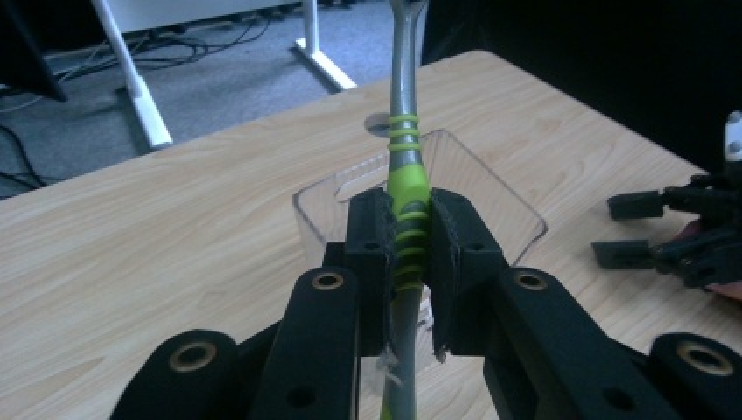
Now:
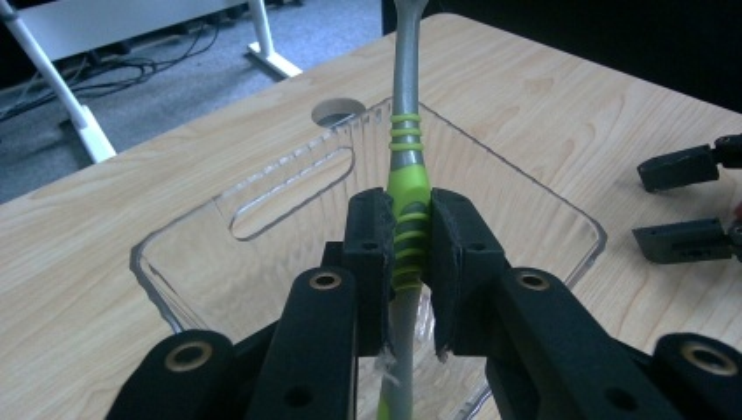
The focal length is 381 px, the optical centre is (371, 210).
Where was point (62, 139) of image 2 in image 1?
[117, 104]
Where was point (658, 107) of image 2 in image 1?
[639, 157]
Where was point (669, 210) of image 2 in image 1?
[625, 235]
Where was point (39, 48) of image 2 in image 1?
[113, 21]
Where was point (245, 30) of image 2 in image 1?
[294, 25]
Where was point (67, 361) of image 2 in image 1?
[187, 271]
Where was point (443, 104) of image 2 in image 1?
[468, 129]
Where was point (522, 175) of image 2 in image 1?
[507, 189]
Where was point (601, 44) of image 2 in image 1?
[624, 88]
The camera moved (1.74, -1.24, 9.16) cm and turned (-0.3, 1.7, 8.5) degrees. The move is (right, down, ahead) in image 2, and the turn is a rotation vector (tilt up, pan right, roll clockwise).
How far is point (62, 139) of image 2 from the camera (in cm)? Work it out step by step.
Same point in image 1: (117, 104)
Lens distortion: small
Corrected for the turn = (117, 104) rotated by (0.3, -1.7, -8.5) degrees = (87, 140)
Parallax in x = 87 - 62 = 25 px
Pixels from centre = 87 - 371 = -284 px
Depth = (focal length × move right - pixels from centre × move ahead) / parallax = (381 × 1.74 - (-284) × 9.16) / 25 = (662.94 - (-2601.44)) / 25 = 3264.38 / 25 = 130.6 cm
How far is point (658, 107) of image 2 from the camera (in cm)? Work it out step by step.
Same point in image 1: (639, 157)
Lens distortion: small
Corrected for the turn = (639, 157) rotated by (0.3, -1.7, -8.5) degrees = (612, 119)
Parallax in x = 612 - 658 = -46 px
Pixels from centre = 612 - 371 = 241 px
Depth = (focal length × move right - pixels from centre × move ahead) / parallax = (381 × 1.74 - 241 × 9.16) / (-46) = (662.94 - 2207.56) / (-46) = -1544.62 / (-46) = 33.6 cm
